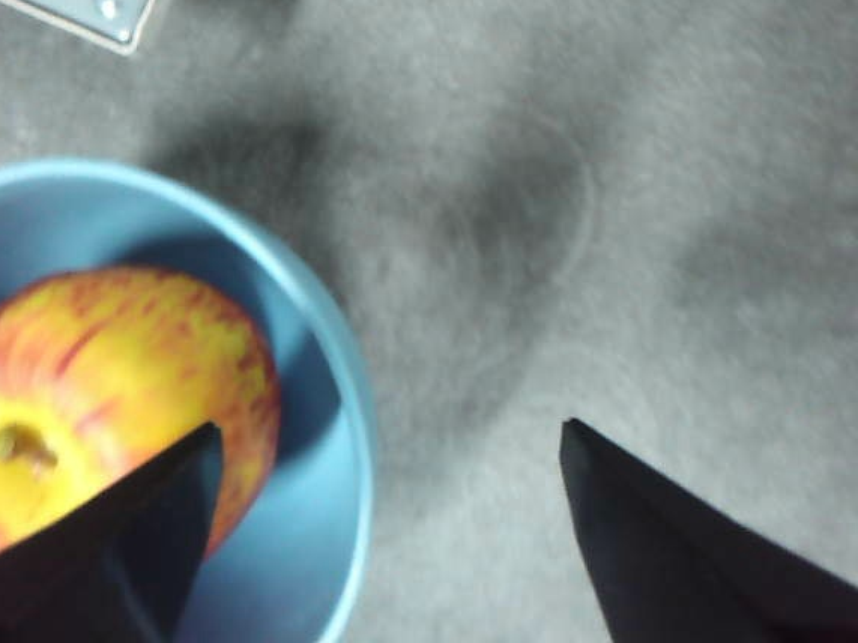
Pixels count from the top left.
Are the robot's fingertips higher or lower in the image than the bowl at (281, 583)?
higher
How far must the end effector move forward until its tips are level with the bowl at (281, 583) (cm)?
1.9 cm
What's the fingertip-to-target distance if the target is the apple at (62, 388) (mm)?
61 mm
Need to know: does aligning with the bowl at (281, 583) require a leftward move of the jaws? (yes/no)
yes
